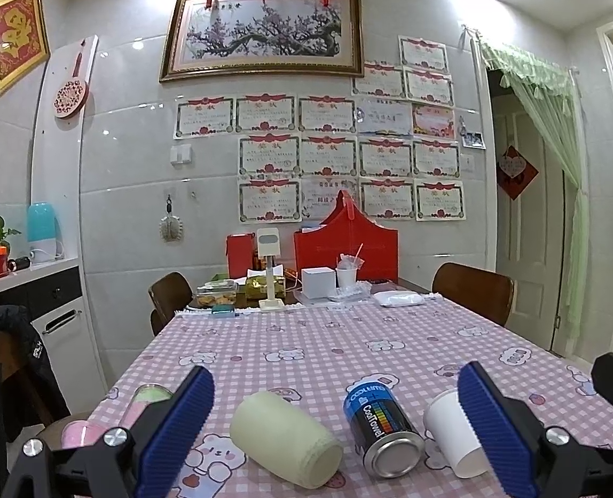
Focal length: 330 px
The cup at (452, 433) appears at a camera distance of 0.271 meters.
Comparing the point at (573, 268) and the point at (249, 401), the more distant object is the point at (573, 268).
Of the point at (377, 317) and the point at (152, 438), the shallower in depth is the point at (152, 438).
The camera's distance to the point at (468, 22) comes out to 1.444 meters.
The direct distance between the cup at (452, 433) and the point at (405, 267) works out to 1.302 meters.
